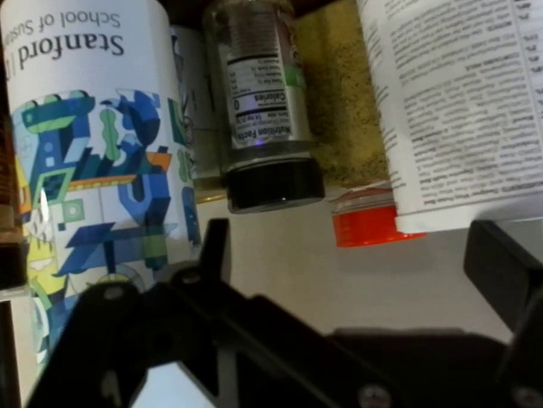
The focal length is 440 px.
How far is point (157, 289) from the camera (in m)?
0.12
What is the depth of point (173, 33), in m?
0.26
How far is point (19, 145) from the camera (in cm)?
18.5
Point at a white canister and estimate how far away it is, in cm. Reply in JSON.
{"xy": [107, 197], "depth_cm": 17.5}
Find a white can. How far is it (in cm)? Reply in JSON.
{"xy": [514, 127], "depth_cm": 15.7}
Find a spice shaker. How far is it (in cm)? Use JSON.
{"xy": [273, 179], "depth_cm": 23.1}
